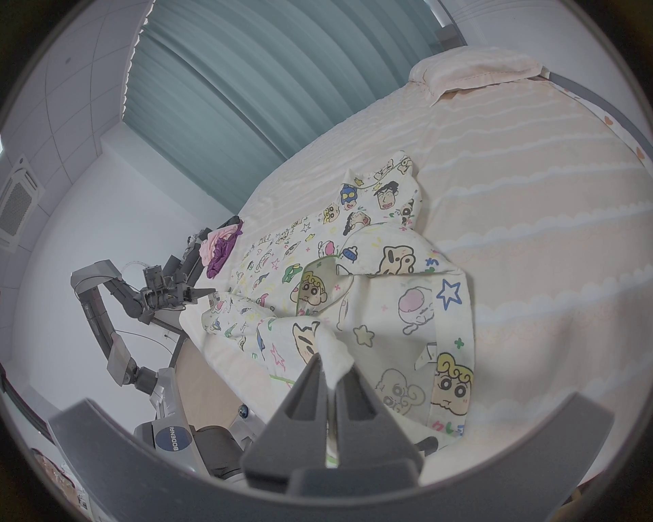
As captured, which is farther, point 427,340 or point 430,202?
point 430,202

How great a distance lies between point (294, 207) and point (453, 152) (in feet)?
1.429

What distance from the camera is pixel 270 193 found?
36.62 inches

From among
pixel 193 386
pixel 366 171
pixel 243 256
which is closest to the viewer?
pixel 366 171

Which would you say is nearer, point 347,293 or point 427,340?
point 427,340

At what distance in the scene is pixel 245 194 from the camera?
87.85 inches

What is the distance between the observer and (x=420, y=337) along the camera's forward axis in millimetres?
134

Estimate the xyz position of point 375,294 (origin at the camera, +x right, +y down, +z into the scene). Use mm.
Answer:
(53, 36, 187)

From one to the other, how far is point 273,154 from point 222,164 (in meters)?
0.772

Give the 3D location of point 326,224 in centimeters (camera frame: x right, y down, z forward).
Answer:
(-0.1, -7.3, 34.5)

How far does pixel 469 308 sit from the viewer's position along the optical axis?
11.6 centimetres

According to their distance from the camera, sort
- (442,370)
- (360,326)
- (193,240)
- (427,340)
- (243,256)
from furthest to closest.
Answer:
1. (193,240)
2. (243,256)
3. (360,326)
4. (427,340)
5. (442,370)

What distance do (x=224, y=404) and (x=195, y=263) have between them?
6.411ft

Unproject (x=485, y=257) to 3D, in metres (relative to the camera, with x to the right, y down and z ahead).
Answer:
(0.151, -0.004, 0.132)

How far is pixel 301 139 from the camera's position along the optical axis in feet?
4.741

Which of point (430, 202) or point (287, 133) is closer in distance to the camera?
point (430, 202)

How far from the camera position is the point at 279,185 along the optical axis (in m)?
0.907

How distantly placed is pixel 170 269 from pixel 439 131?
9.669ft

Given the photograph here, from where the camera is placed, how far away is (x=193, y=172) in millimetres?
1985

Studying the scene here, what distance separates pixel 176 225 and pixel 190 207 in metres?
0.358

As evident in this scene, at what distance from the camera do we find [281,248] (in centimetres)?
41.6

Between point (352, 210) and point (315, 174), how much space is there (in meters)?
0.363

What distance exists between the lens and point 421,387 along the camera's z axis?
11.1 cm
